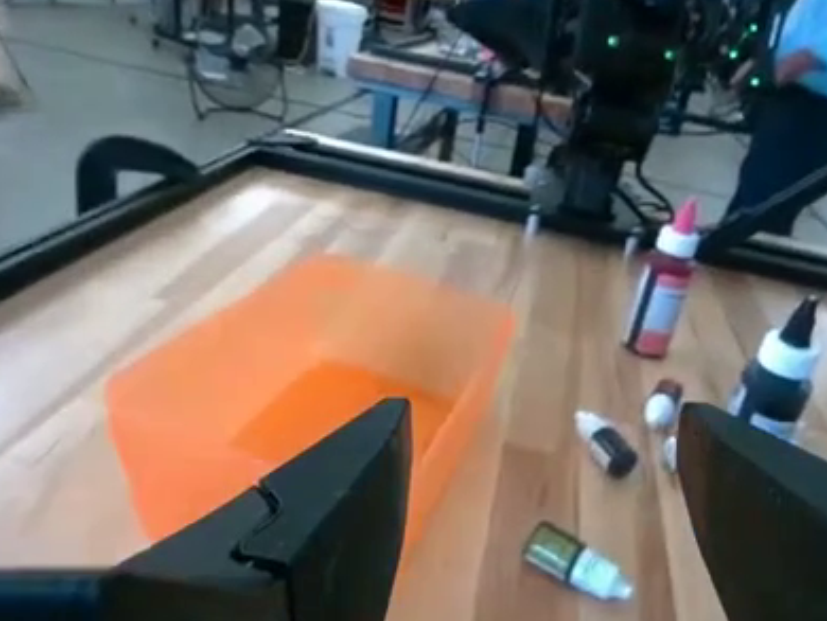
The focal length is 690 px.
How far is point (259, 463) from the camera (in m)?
0.262
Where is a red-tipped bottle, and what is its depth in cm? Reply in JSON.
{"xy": [666, 278], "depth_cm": 49.1}
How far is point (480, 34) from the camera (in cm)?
55.6
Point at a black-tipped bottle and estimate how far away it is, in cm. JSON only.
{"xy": [770, 399], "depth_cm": 34.8}
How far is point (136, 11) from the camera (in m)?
5.558
